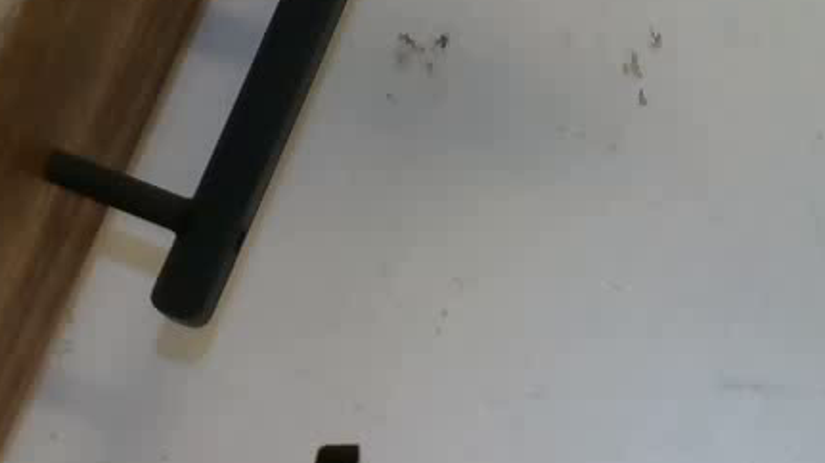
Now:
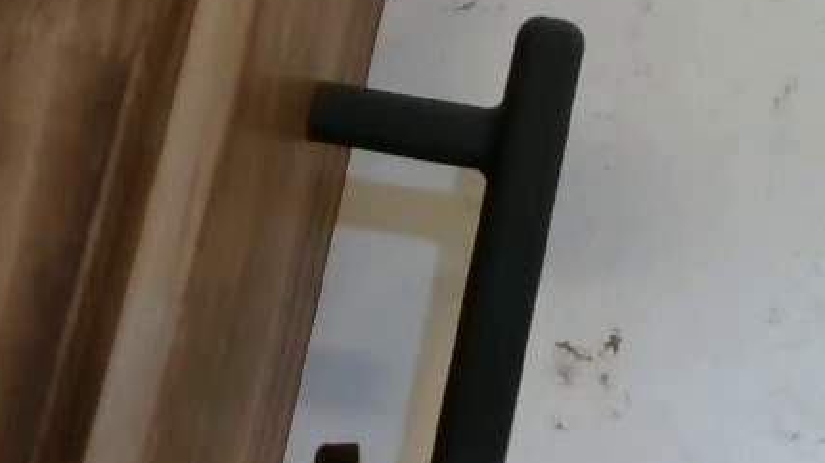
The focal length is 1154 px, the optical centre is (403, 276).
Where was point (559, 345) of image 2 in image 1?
[401, 37]
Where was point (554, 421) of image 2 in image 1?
[385, 92]
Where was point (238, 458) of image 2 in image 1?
[129, 20]
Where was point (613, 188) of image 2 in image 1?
out of view
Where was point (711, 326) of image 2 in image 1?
[518, 40]
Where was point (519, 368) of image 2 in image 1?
out of view
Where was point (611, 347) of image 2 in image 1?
[440, 45]
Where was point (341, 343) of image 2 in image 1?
[233, 10]
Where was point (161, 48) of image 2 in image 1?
out of view
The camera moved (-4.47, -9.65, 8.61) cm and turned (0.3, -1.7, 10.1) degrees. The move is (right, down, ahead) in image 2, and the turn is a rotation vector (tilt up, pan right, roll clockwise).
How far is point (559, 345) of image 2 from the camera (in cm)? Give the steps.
Same point in image 1: (401, 37)
Lens distortion: small
Corrected for the turn = (401, 37) rotated by (-0.3, 1.7, -10.1) degrees = (394, 44)
Parallax in y = 44 − 345 = -301 px
Pixels from centre = 44 − 276 = -232 px
Depth = (focal length × move down − pixels from centre × move ahead) ÷ parallax = (1154 × (-9.65) − (-232) × 8.61) ÷ (-301) = (-11136.1 − (-1997.52)) ÷ (-301) = -9138.58 ÷ (-301) = 30.4 cm
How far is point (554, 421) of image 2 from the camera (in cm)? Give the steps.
Same point in image 1: (385, 92)
Lens distortion: small
Corrected for the turn = (385, 92) rotated by (-0.3, 1.7, -10.1) degrees = (388, 101)
Parallax in y = 101 − 421 = -320 px
Pixels from centre = 101 − 276 = -175 px
Depth = (focal length × move down − pixels from centre × move ahead) ÷ parallax = (1154 × (-9.65) − (-175) × 8.61) ÷ (-320) = (-11136.1 − (-1506.75)) ÷ (-320) = -9629.35 ÷ (-320) = 30.1 cm
